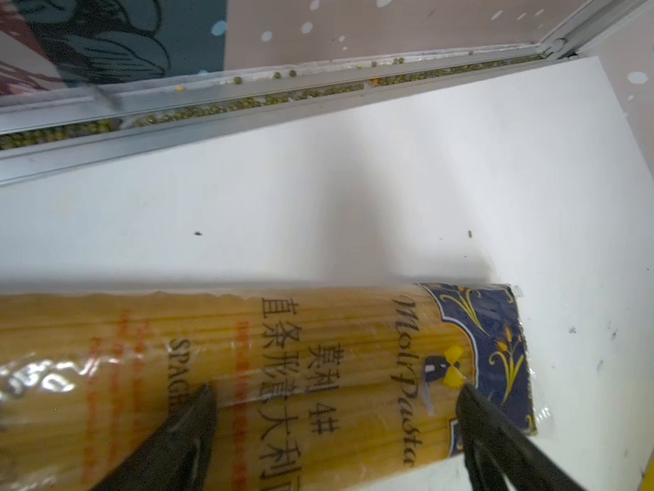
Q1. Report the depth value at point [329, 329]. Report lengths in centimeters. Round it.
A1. 11 cm

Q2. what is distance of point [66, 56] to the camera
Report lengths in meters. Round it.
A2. 0.14 m

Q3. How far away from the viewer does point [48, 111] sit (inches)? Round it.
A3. 6 in

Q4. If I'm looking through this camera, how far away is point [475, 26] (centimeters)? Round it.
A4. 27 cm

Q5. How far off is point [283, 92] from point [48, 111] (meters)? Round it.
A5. 0.14 m

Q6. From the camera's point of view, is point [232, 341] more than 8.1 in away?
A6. no

